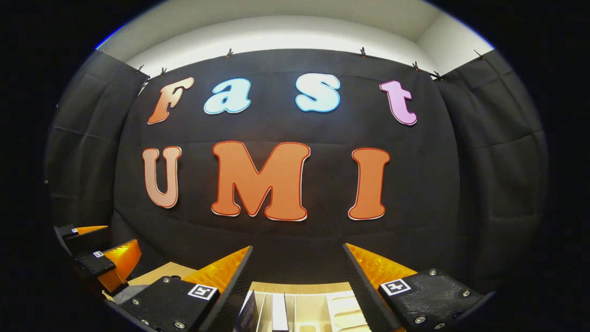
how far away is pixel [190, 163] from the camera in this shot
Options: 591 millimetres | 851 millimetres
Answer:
591 millimetres
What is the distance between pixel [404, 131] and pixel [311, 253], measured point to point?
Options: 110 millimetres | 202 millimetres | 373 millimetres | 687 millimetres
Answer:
687 millimetres
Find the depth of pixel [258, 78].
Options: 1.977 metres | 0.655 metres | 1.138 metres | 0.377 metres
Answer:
0.655 metres
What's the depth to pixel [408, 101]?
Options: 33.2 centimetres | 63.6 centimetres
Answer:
63.6 centimetres
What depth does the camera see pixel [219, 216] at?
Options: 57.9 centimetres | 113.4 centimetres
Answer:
57.9 centimetres
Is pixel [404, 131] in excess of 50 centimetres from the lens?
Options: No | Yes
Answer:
Yes
